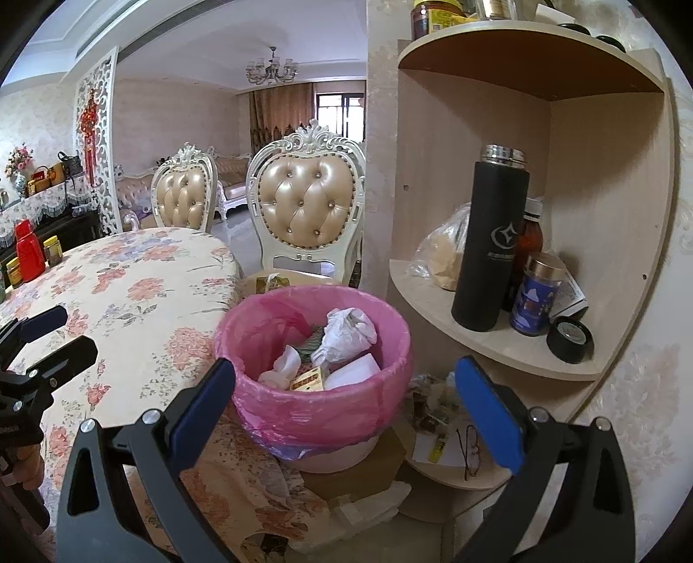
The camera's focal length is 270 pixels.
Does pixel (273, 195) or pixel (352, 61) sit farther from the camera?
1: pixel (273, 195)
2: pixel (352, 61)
2
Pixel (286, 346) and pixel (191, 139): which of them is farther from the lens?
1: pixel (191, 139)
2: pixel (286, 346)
1
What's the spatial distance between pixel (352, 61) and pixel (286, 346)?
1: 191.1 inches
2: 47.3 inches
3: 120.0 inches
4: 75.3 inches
1
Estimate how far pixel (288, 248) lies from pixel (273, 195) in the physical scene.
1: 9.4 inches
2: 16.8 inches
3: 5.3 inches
1
